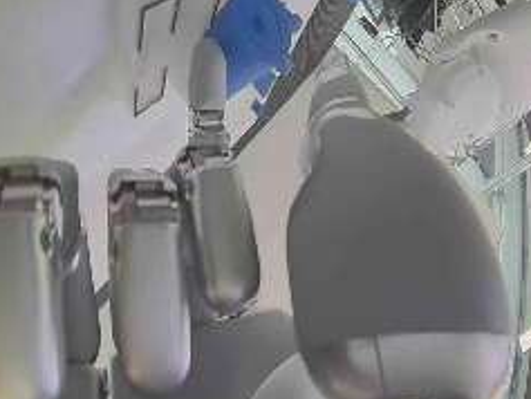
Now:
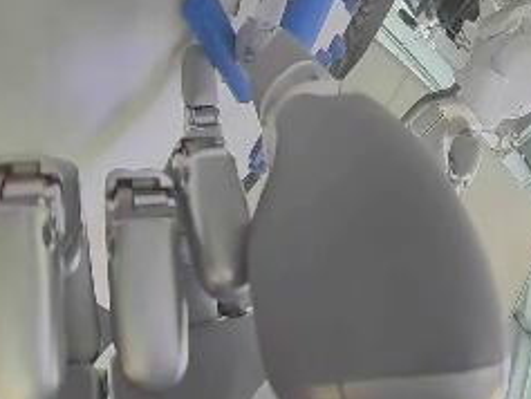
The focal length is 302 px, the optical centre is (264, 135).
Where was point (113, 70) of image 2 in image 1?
[6, 117]
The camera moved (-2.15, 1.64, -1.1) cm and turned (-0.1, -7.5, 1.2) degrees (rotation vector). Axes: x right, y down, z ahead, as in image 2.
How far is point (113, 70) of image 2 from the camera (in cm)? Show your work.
Match in image 1: (6, 117)
Lens distortion: too large to triangulate
Depth ~ 10.5 cm
